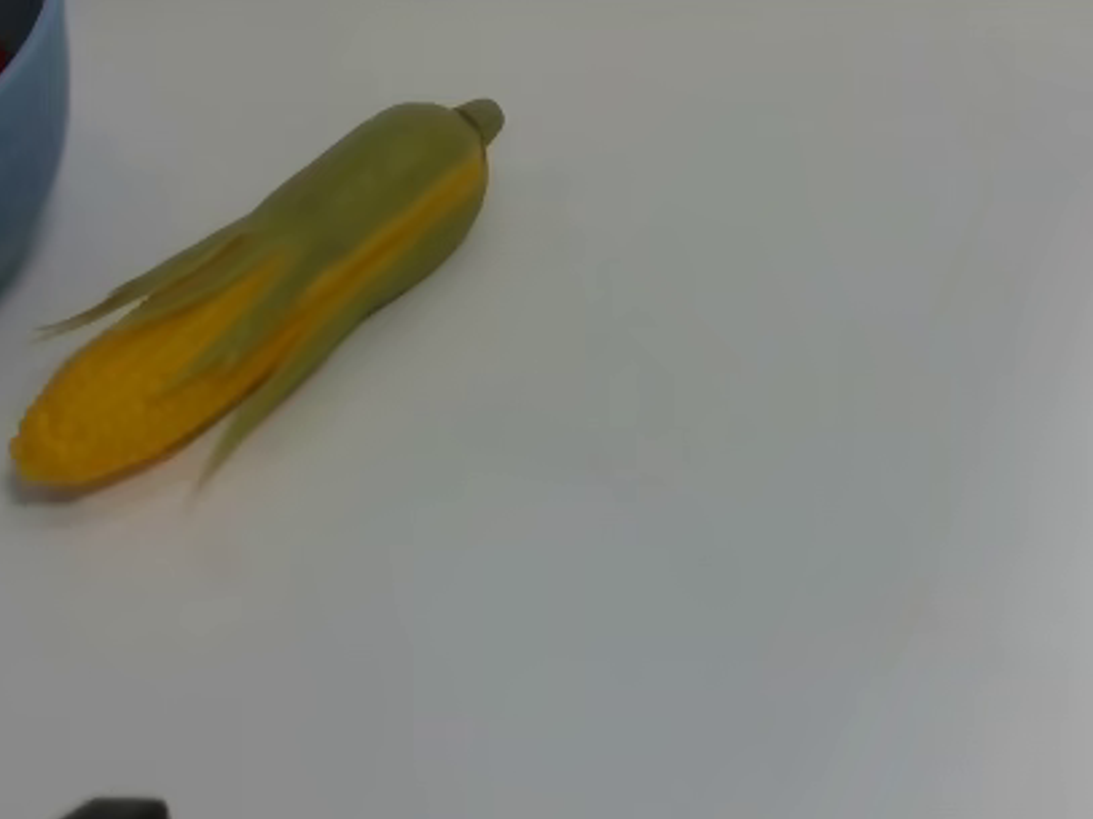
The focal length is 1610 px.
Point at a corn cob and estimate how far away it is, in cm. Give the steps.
Location: (240, 315)
Edge pixels: (20, 471), (486, 169)
Apparent size = sqrt((486 - 20)**2 + (471 - 169)**2) = 555 px
Physical size ~ 16.9 cm
Depth = focal length * physical size / apparent size = 1610 * 16.9 / 555 = 49.0 cm
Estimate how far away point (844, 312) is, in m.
0.540
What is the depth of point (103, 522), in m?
0.478
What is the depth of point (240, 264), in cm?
48.2
